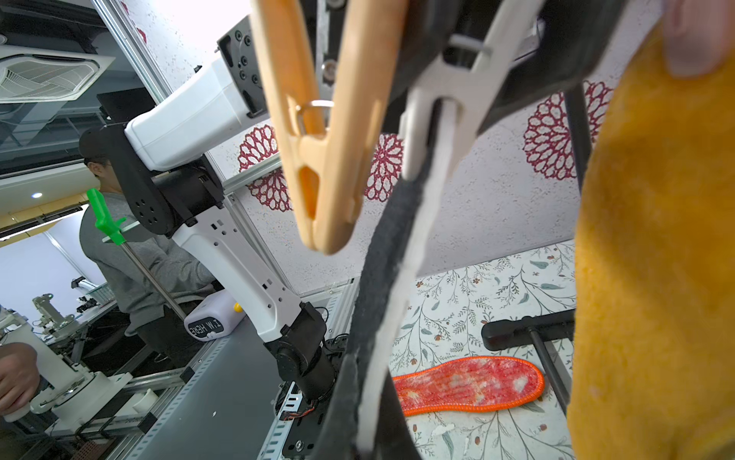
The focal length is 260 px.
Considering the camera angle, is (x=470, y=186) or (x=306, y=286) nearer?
(x=470, y=186)

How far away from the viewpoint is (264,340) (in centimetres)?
37.4

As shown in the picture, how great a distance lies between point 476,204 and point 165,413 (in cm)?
86.2

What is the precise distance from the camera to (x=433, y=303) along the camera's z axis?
518mm

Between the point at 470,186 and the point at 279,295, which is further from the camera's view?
the point at 470,186

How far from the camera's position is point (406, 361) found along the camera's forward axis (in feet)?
1.419

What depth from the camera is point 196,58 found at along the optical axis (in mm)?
586

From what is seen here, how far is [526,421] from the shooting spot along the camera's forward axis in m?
0.291

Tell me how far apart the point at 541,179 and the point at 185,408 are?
918mm

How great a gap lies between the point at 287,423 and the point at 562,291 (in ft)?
1.618

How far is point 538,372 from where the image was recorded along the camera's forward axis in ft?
1.048

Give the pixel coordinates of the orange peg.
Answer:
(338,179)

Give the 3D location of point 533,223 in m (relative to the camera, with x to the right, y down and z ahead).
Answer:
(0.383, -0.004, 0.582)

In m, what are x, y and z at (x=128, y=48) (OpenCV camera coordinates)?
(-0.535, -0.372, 0.581)

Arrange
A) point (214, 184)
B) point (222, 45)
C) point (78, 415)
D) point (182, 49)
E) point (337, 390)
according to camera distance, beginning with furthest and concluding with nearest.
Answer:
point (78, 415)
point (182, 49)
point (214, 184)
point (222, 45)
point (337, 390)

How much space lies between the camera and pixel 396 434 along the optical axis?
61 millimetres

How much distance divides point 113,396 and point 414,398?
36.22 inches

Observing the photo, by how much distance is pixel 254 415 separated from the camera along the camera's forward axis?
479 millimetres

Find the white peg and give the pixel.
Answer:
(437,100)
